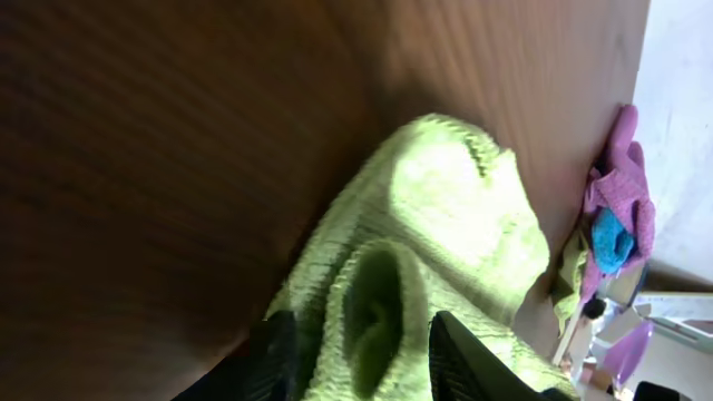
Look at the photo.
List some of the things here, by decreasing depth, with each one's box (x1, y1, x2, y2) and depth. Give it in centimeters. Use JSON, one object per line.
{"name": "blue cloth", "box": [592, 208, 635, 274], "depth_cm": 46.4}
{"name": "purple cloth", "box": [582, 105, 655, 302], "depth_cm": 42.1}

